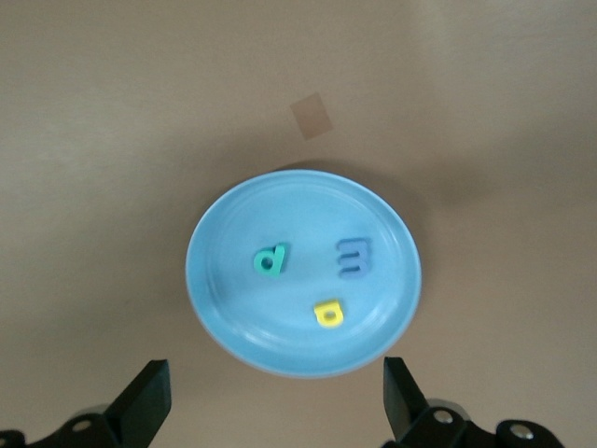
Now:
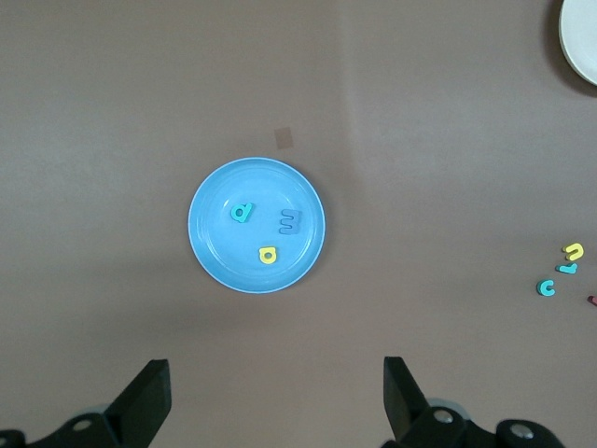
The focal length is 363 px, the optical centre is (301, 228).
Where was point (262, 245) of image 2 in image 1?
[317, 300]
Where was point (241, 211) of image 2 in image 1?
[269, 260]
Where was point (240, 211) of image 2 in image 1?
[268, 261]
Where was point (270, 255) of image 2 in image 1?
[332, 314]
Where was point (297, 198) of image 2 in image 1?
[358, 219]
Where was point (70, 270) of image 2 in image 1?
[60, 374]
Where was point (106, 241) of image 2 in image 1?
[90, 332]
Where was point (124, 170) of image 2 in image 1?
[71, 231]
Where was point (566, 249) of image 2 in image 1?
out of view
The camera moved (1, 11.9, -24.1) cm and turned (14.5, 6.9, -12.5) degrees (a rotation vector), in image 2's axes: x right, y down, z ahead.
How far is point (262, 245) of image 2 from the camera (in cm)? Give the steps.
Match in image 1: (317, 300)
Lens distortion: small
With the camera's turn undone = (317, 300) rotated by (-14.5, -6.9, 12.5) degrees = (245, 400)
Parallax in y = 400 - 245 = 155 px
Pixels from centre = 400 - 228 = 172 px
Depth = (focal length * move down - pixels from centre * move ahead) / parallax = (363 * 11.9 - 172 * (-24.1)) / 155 = (4319.7 - (-4145.2)) / 155 = 8464.9 / 155 = 54.6 cm
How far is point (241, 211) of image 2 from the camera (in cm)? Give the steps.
Match in image 1: (269, 260)
Lens distortion: small
With the camera's turn undone = (269, 260) rotated by (-14.5, -6.9, 12.5) degrees = (204, 344)
Parallax in y = 344 - 211 = 133 px
Pixels from centre = 344 - 228 = 116 px
Depth = (focal length * move down - pixels from centre * move ahead) / parallax = (363 * 11.9 - 116 * (-24.1)) / 133 = (4319.7 - (-2795.6)) / 133 = 7115.3 / 133 = 53.5 cm
